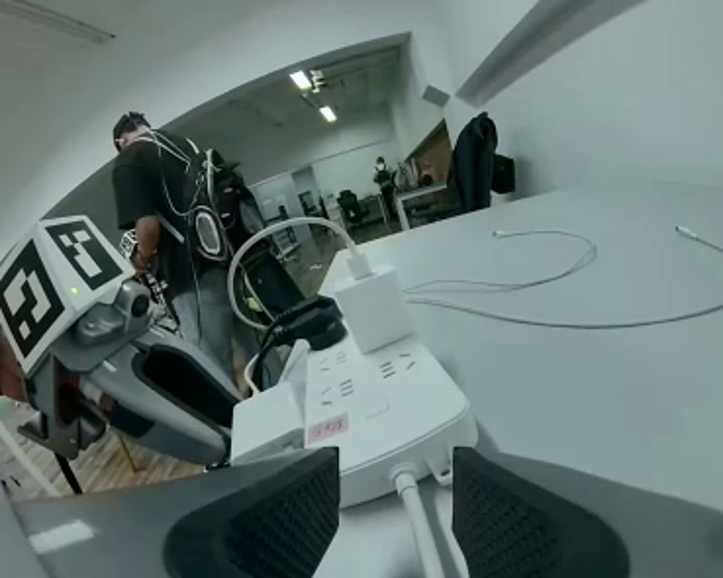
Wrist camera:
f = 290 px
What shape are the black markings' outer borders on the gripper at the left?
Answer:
Roughly square
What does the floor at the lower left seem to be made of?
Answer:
It seems to be made of wood or a wood-look material.
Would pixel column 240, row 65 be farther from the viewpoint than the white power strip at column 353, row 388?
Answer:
yes
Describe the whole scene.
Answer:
A gripper is close to a white power strip with several chargers plugged in, on a pale table where loose cables lie. At the left is another gripper-like device with black-and-white markers, and a person in a black T-shirt and cap stands behind it wearing a backpack. Further back is a room with desks, chairs, ceiling lights and another person.
